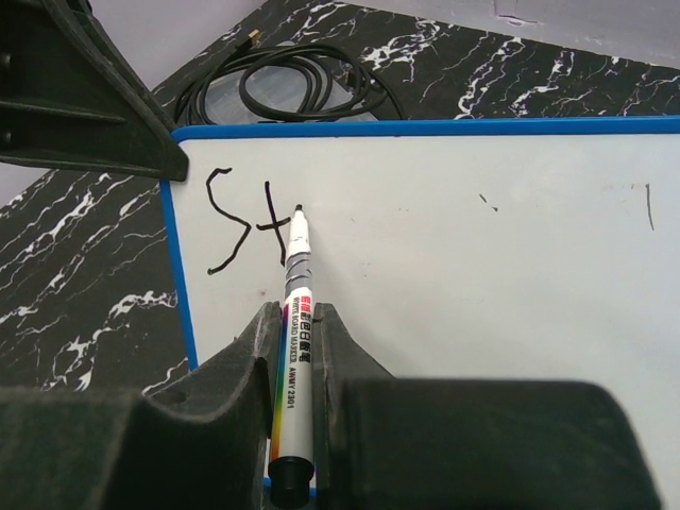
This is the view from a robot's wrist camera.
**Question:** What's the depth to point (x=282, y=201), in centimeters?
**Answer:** 21.0 cm

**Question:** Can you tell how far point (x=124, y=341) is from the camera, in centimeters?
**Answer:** 37.8 cm

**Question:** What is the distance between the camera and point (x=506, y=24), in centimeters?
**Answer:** 54.6 cm

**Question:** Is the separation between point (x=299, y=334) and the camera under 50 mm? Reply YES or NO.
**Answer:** NO

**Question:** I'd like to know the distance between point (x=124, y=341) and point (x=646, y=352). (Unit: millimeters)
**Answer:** 360 mm

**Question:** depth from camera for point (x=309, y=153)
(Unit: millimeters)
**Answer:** 201 mm

